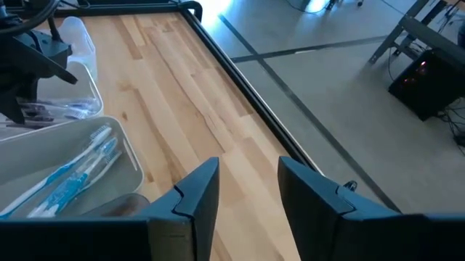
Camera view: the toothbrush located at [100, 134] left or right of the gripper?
Left.
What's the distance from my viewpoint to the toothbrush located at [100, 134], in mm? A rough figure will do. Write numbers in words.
Three hundred fifty millimetres.
